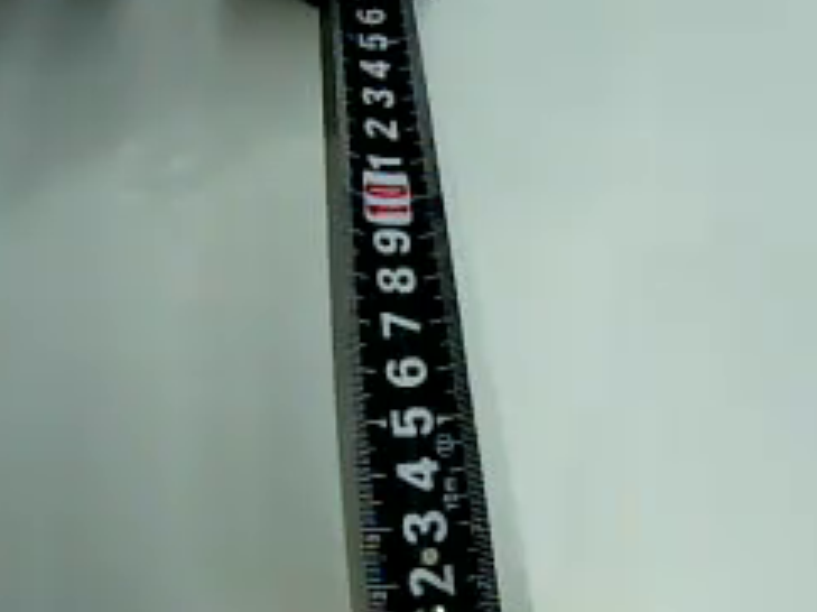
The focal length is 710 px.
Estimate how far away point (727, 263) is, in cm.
15.8
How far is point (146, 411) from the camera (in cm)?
14.7
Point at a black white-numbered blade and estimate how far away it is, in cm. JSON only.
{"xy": [415, 479], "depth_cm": 11.9}
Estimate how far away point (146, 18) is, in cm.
19.7
